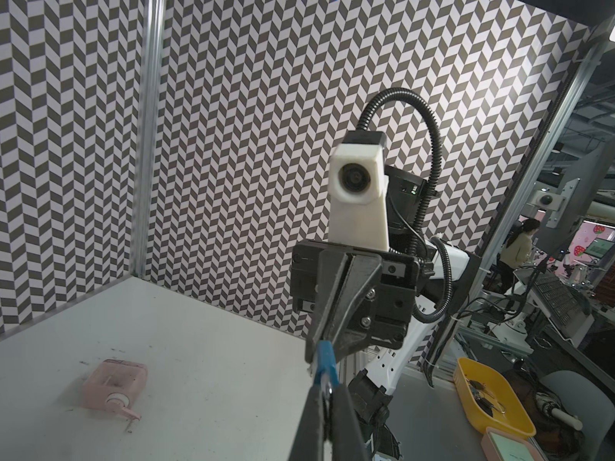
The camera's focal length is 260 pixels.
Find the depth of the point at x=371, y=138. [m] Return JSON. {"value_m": 0.167}
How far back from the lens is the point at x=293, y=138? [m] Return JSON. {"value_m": 0.732}
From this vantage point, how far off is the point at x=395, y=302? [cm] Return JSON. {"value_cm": 19.2}
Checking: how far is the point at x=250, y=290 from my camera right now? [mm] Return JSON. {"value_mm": 859}
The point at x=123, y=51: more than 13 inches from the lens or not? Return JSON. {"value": true}
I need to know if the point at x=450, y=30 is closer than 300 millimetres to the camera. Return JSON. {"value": false}
